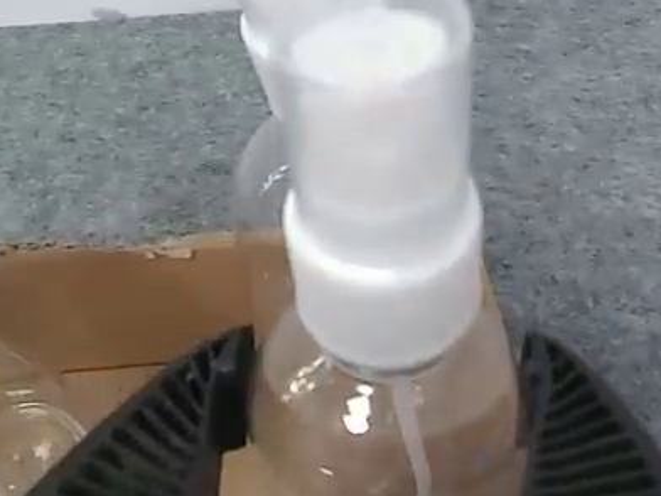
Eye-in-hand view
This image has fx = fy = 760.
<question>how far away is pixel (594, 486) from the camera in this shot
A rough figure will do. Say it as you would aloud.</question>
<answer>four inches</answer>
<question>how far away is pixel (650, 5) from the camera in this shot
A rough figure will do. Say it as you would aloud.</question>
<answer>fifteen inches</answer>
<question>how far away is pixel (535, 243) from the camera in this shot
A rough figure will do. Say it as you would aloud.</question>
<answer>twelve inches</answer>
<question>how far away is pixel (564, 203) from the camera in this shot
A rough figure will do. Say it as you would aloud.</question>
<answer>twelve inches</answer>
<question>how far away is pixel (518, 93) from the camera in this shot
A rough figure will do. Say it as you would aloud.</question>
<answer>thirteen inches</answer>
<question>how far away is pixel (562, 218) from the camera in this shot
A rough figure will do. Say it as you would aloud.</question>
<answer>twelve inches</answer>
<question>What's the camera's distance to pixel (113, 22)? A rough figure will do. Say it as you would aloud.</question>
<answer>fourteen inches</answer>
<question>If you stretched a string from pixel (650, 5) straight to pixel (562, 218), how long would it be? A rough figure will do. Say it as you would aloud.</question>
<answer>six inches</answer>
